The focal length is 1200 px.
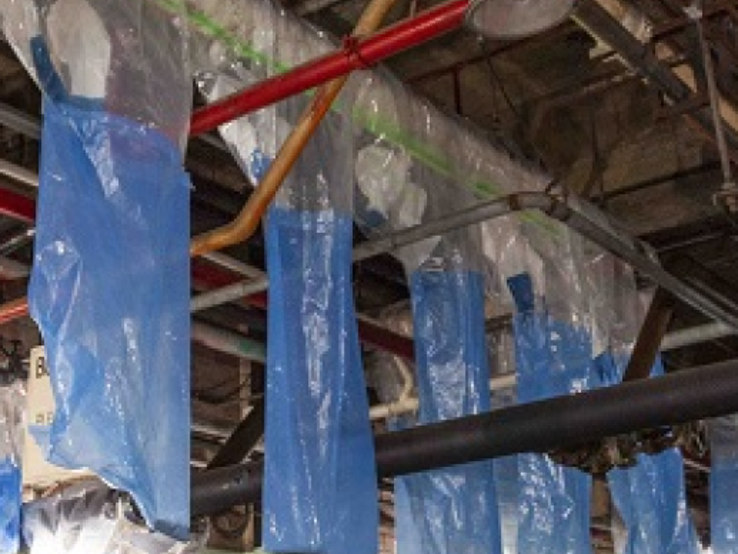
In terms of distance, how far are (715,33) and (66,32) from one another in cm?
193

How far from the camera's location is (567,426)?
344 centimetres

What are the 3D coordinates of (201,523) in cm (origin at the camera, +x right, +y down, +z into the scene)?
(-61, 90, 436)

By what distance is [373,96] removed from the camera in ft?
10.9

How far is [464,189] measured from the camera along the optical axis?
380 centimetres

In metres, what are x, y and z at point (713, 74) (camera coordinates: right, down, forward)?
(0.83, -0.49, 3.02)

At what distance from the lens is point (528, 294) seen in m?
4.12

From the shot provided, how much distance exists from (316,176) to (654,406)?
1.12 metres

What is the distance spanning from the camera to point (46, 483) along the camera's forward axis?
4.95 metres

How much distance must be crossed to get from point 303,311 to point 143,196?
0.69 meters

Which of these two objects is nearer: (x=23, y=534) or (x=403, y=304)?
(x=23, y=534)

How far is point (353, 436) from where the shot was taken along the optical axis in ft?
9.77

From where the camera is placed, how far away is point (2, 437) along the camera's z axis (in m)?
4.74

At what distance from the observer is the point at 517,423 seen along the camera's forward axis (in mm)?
3415

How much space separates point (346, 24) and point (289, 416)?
1.76 metres

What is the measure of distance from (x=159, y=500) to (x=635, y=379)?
1.91 metres

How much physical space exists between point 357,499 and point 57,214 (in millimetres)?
1092

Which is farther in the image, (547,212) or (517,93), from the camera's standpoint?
(517,93)

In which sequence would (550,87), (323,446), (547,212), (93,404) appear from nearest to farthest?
(93,404) < (323,446) < (547,212) < (550,87)

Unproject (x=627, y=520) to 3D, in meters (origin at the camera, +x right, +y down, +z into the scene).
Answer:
(0.98, 0.93, 4.78)

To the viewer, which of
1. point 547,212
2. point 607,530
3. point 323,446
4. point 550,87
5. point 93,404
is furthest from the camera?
point 607,530

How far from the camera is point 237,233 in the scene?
3013 millimetres

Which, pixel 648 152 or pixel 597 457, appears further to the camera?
pixel 648 152
